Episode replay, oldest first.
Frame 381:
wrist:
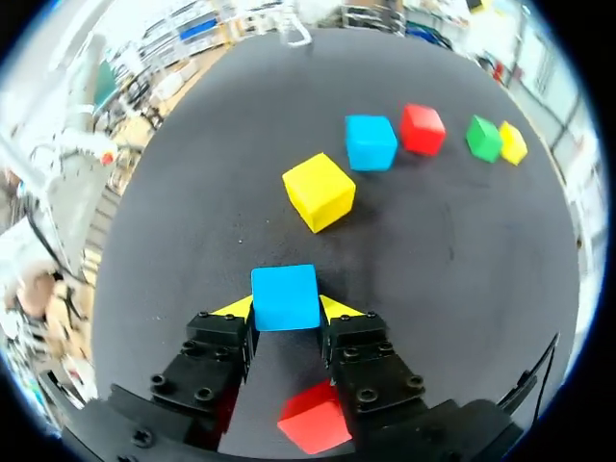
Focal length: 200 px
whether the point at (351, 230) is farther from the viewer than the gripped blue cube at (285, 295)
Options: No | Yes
Yes
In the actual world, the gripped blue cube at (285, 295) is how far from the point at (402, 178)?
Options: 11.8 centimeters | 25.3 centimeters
11.8 centimeters
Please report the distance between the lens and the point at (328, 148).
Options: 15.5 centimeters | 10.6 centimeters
15.5 centimeters
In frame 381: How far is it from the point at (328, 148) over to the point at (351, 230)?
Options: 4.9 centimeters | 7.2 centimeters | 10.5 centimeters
7.2 centimeters
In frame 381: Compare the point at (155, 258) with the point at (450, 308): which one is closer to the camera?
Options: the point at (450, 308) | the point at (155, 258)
the point at (450, 308)
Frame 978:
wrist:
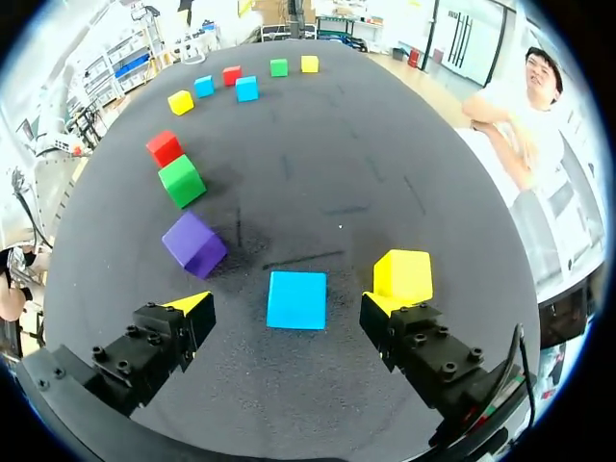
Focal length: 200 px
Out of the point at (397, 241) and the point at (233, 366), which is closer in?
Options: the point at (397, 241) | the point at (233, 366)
the point at (233, 366)
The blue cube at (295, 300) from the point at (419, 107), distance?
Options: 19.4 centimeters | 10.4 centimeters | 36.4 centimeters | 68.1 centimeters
36.4 centimeters
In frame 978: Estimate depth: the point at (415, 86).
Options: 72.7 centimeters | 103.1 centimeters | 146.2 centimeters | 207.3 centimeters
207.3 centimeters
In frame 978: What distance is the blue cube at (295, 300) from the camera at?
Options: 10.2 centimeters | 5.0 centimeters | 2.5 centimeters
10.2 centimeters
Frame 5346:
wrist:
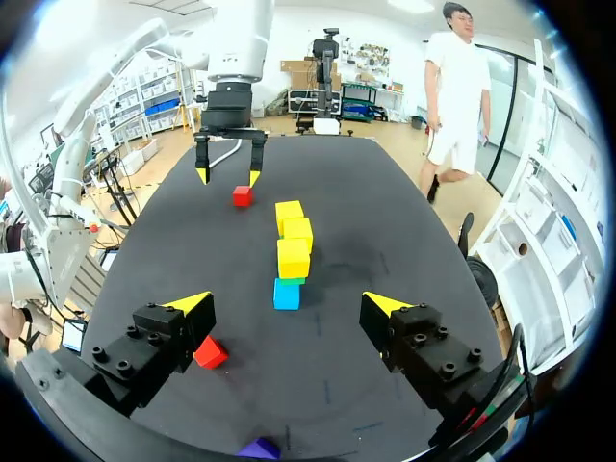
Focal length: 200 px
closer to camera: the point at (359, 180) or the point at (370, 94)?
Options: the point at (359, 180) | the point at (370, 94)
the point at (359, 180)
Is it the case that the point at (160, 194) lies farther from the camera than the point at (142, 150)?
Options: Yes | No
No
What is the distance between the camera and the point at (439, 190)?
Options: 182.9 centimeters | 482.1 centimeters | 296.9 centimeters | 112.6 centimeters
182.9 centimeters
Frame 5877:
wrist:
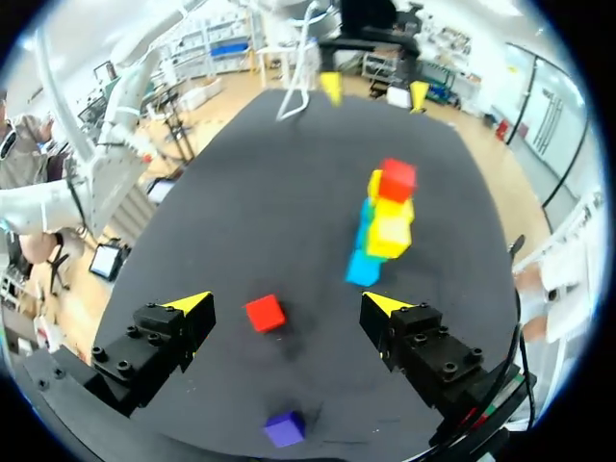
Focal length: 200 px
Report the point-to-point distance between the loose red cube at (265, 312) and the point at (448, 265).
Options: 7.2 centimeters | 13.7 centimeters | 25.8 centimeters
25.8 centimeters
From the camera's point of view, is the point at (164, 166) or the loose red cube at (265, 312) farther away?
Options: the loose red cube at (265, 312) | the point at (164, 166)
the point at (164, 166)
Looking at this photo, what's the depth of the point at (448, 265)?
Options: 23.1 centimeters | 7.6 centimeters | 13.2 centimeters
23.1 centimeters
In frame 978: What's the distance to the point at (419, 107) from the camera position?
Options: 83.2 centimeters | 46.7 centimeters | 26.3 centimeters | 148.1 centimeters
26.3 centimeters
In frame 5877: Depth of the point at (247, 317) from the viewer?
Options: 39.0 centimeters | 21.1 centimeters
21.1 centimeters
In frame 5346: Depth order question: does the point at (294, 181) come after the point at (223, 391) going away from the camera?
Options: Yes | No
Yes
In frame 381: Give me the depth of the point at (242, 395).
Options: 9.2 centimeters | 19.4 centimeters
9.2 centimeters
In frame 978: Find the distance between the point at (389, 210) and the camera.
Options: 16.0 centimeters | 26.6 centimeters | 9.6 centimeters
16.0 centimeters
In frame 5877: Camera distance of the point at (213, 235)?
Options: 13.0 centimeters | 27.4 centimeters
27.4 centimeters
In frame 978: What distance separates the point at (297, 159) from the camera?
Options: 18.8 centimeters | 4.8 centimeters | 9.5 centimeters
18.8 centimeters
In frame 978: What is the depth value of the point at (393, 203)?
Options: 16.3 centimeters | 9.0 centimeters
16.3 centimeters
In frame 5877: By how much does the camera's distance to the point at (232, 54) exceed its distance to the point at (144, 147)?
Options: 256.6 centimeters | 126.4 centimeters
256.6 centimeters
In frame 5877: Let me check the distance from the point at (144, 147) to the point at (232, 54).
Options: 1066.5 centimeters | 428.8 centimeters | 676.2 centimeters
428.8 centimeters
